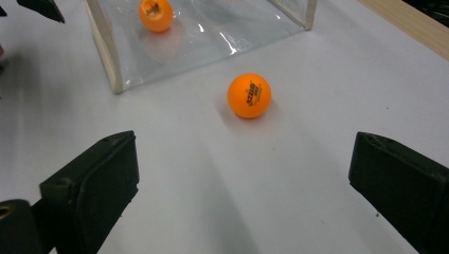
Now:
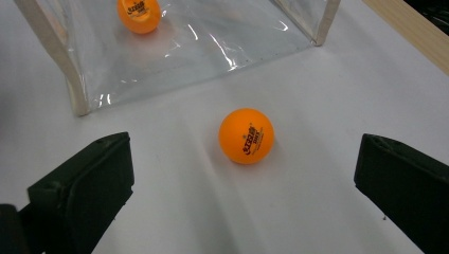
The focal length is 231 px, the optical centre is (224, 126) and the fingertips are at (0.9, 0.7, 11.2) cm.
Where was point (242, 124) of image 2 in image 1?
[245, 82]
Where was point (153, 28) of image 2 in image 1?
[167, 26]
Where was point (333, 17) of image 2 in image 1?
[315, 3]
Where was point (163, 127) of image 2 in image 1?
[183, 98]
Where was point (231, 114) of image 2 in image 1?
[235, 79]
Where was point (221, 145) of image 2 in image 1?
[229, 102]
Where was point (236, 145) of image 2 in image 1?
[241, 99]
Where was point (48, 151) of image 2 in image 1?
[94, 121]
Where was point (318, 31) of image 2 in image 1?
[305, 17]
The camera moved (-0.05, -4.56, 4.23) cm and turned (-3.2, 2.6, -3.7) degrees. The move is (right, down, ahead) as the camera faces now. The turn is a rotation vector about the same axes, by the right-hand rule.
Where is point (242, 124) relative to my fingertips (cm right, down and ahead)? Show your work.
Match in image 1: (245, 82)
Lens distortion: small
With the camera's turn undone = (245, 82) rotated by (3.2, -2.6, 3.7) degrees = (238, 70)
Parallax in y = 70 − 124 = -54 px
Pixels from centre = 70 − 126 = -56 px
Depth = (focal length × move down − pixels from centre × move ahead) ÷ parallax = (231 × (-4.56) − (-56) × 4.23) ÷ (-54) = (-1053.36 − (-236.88)) ÷ (-54) = -816.48 ÷ (-54) = 15.1 cm
Right of the camera = (x − centre x) × depth ÷ focal length = (242 − 224) × 15.1 ÷ 231 = 1.2 cm
Down from the camera = (y − centre y) × depth ÷ focal length = (124 − 126) × 15.1 ÷ 231 = -0.1 cm
From the fingertips = (right, down, depth) − fingertips = (1.2, -0.1, 15.1) − (0.9, 0.7, 11.2) = (0.3, -0.8, 3.9) cm
Is that point where the fingertips would close? no
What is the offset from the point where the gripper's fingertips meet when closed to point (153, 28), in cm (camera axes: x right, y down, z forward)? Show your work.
Match in image 1: (167, 26)
Lens distortion: small
With the camera's turn undone = (167, 26) rotated by (3.2, -2.6, 3.7) degrees = (161, 5)
Parallax in y = 5 − 28 = -23 px
Pixels from centre = 5 − 126 = -121 px
Depth = (focal length × move down − pixels from centre × move ahead) ÷ parallax = (231 × (-4.56) − (-121) × 4.23) ÷ (-23) = (-1053.36 − (-511.83)) ÷ (-23) = -541.53 ÷ (-23) = 23.5 cm
Right of the camera ≈ -7.2 cm
Down from the camera ≈ -10.1 cm
From the fingertips = (right, down, depth) − fingertips = (-7.2, -10.1, 23.5) − (0.9, 0.7, 11.2) = (-8.1, -10.8, 12.3) cm
Is that point where the fingertips would close? no
